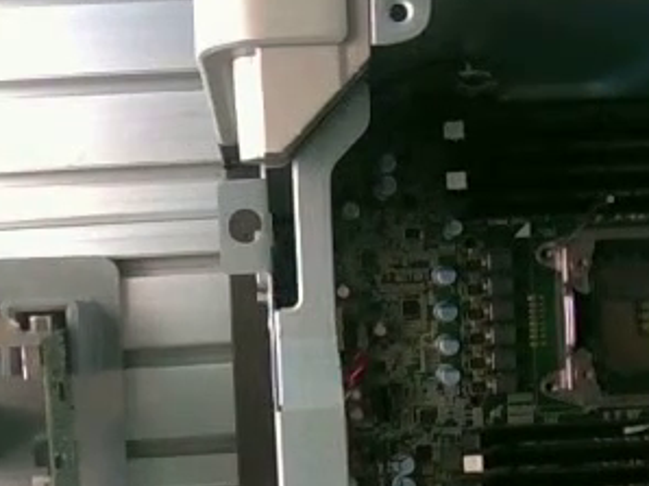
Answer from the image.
In terms of distance to the camera, which is greater: the spot at pixel column 225, row 454 or the spot at pixel column 212, row 62?
1) the spot at pixel column 225, row 454 2) the spot at pixel column 212, row 62
1
What is the distance between the camera and the spot at pixel column 329, row 162?
1) 102 mm 2) 152 mm 3) 227 mm
3
Let me know the depth of the spot at pixel column 586, row 478.
1) 1368 mm 2) 557 mm 3) 873 mm 4) 355 mm
4
